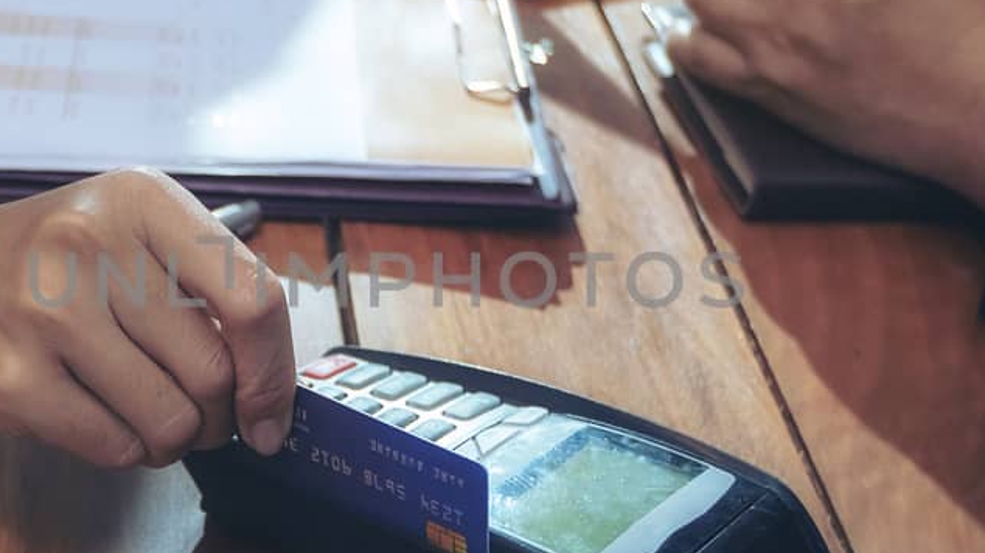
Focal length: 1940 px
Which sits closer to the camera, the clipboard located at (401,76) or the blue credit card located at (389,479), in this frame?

The blue credit card

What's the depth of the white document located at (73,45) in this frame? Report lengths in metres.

0.644 metres

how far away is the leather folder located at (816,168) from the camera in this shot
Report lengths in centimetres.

65.8 centimetres

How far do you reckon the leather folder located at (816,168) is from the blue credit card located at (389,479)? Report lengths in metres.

0.253 metres

